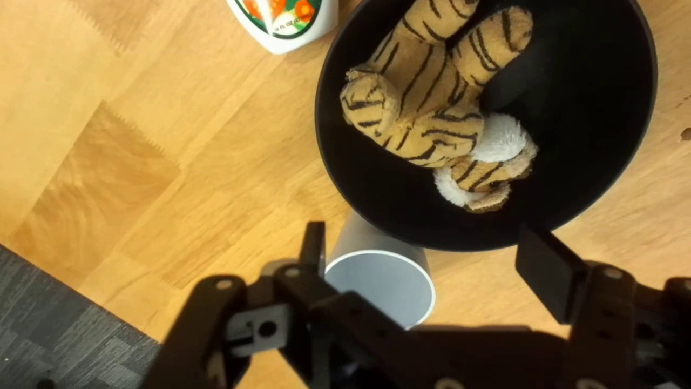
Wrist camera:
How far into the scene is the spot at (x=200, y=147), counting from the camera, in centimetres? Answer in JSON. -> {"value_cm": 32.0}
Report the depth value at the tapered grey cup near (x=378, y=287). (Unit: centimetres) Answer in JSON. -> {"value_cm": 30.1}
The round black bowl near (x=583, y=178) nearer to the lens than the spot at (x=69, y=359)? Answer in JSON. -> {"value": true}
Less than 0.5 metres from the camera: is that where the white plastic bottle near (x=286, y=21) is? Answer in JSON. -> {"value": true}
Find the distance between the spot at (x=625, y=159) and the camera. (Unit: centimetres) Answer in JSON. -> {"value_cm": 21.1}
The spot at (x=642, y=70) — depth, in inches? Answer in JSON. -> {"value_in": 7.5}
